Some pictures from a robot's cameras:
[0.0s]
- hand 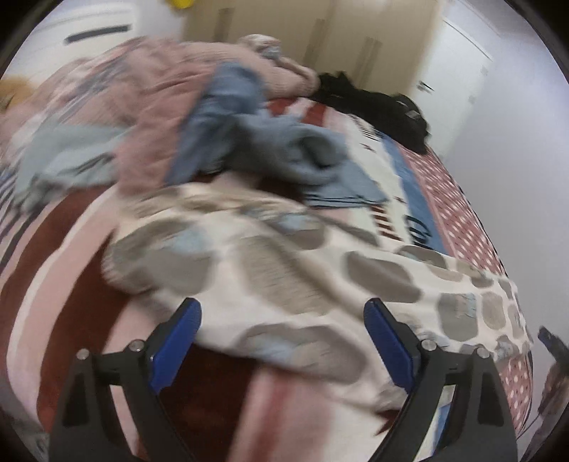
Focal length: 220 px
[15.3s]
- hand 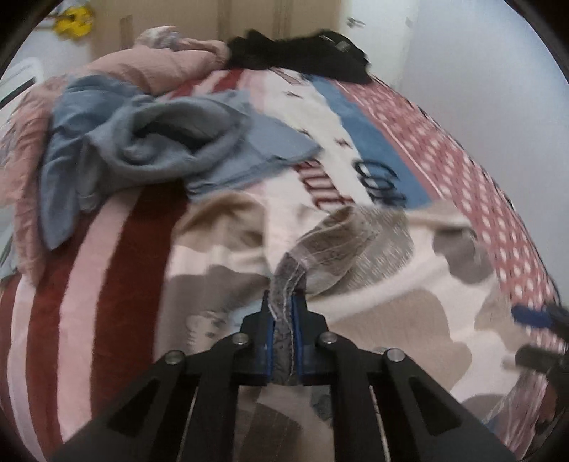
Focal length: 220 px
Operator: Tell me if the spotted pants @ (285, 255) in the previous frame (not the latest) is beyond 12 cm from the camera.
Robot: Yes.
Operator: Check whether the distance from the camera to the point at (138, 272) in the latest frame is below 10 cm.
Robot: No.
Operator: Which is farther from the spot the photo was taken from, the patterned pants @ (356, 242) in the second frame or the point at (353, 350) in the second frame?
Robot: patterned pants @ (356, 242) in the second frame
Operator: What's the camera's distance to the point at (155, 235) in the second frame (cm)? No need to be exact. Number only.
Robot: 18
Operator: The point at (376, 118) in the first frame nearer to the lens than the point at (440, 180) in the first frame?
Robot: No.
